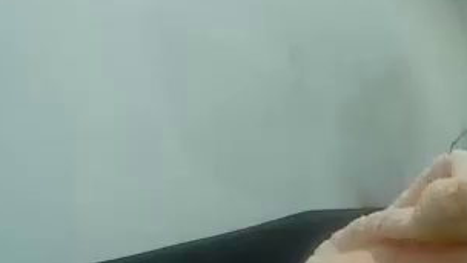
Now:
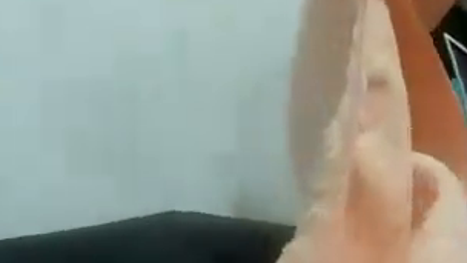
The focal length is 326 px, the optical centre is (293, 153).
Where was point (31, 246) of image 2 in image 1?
[197, 246]
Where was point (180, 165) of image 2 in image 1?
[311, 168]
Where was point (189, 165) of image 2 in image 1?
[318, 168]
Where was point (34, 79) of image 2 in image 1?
[176, 109]
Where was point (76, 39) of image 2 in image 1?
[205, 72]
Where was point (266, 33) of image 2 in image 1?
[361, 42]
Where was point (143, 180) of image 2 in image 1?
[282, 185]
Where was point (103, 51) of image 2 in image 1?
[231, 79]
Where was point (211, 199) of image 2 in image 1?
[340, 196]
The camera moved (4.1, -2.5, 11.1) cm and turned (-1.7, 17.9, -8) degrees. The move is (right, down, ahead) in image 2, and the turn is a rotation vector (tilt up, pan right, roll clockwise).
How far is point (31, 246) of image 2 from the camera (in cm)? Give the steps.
Same point in image 1: (197, 246)
Lens distortion: too large to triangulate
Estimated depth ≈ 34.7 cm
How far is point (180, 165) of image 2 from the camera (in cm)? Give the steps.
Same point in image 1: (311, 168)
Lens distortion: too large to triangulate
Estimated depth ≈ 75.0 cm
